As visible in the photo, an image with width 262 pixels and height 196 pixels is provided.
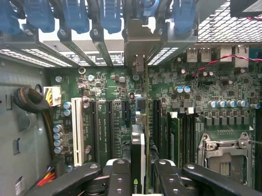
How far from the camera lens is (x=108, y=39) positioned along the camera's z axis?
10.3 cm

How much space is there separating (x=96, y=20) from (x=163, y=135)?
0.166 meters

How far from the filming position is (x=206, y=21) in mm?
121

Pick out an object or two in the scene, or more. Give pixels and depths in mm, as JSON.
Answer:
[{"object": "processor socket", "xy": [225, 159], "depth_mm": 220}, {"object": "green motherboard", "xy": [111, 81], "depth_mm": 211}, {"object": "gpu", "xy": [138, 154], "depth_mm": 119}]

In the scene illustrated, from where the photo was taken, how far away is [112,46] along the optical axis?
0.120 meters

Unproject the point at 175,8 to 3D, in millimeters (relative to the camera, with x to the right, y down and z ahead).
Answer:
(26, -52, 91)

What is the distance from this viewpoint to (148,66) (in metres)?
0.210

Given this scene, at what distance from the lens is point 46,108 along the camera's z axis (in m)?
0.167

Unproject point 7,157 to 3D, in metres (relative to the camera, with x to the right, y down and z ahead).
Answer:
(-0.108, 0.050, 0.139)

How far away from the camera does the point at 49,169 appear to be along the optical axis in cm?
18.8

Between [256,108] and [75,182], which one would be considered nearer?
[75,182]

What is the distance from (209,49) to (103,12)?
153 mm

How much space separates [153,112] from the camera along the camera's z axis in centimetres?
21.3

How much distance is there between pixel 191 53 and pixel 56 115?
188 millimetres

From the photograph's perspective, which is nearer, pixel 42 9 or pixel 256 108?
pixel 42 9

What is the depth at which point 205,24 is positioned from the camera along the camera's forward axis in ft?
0.414

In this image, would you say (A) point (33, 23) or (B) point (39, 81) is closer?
(A) point (33, 23)

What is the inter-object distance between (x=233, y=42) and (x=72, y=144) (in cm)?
23.1
